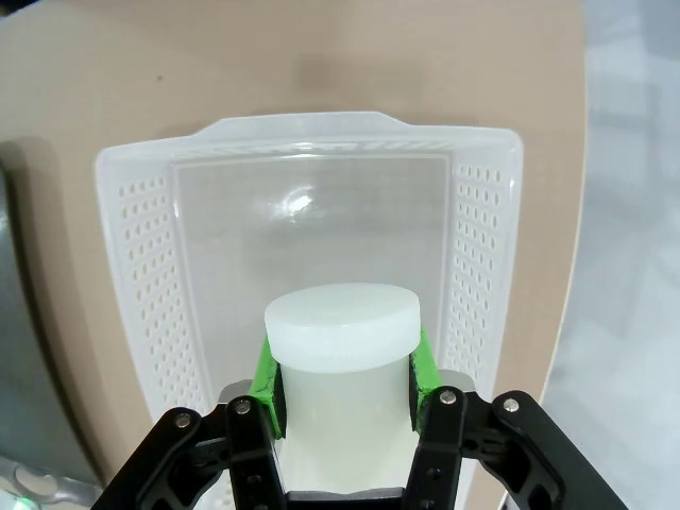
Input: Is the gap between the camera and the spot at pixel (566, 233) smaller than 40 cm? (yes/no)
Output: Yes.
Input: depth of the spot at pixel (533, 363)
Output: 29.4 cm from the camera.
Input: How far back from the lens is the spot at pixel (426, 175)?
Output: I'd say 24.4 cm.
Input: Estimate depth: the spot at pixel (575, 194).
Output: Around 25.0 cm.
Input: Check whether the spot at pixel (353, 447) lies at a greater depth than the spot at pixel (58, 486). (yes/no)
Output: No.
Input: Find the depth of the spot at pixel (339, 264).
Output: 26.1 cm or so.
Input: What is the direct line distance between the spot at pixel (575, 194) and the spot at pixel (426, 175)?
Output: ~12.1 cm
